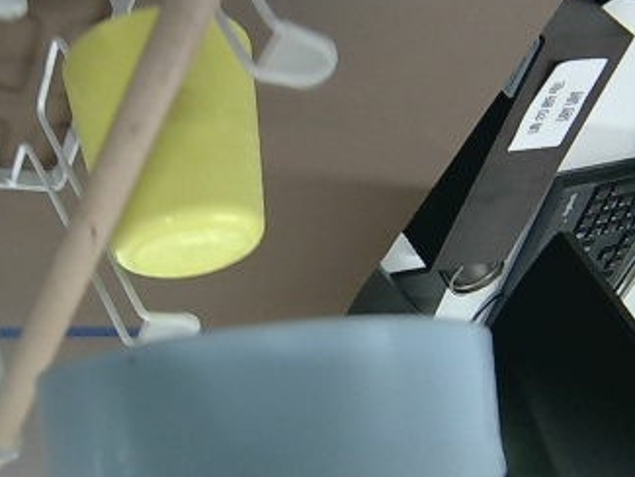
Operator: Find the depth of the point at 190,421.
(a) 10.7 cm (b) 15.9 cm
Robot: a
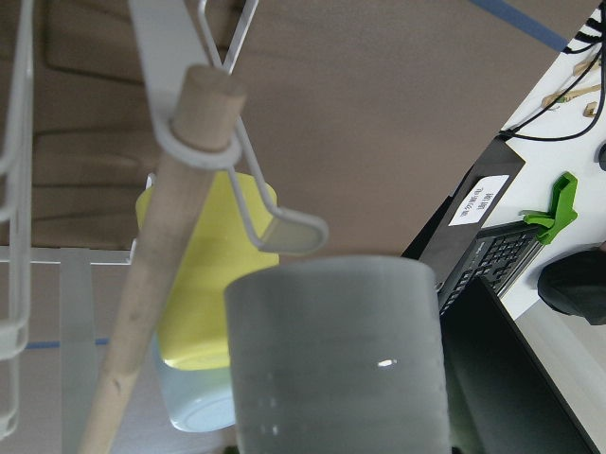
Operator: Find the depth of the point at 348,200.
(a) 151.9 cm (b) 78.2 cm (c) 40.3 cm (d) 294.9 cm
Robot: c
